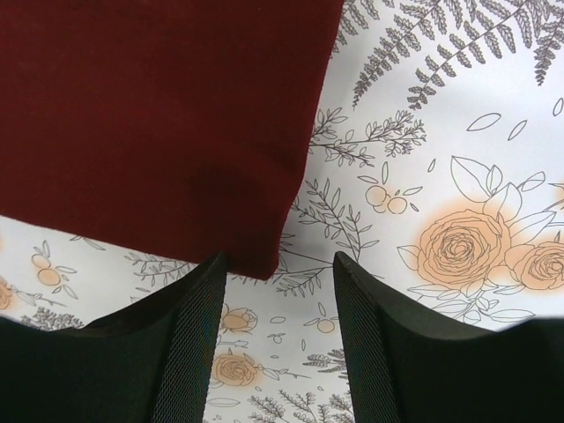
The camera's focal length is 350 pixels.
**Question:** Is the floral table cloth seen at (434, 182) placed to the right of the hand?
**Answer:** yes

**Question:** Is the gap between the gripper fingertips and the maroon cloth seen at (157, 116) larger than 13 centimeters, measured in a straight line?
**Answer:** no

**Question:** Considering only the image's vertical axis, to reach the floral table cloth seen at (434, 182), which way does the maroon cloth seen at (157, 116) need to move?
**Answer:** down

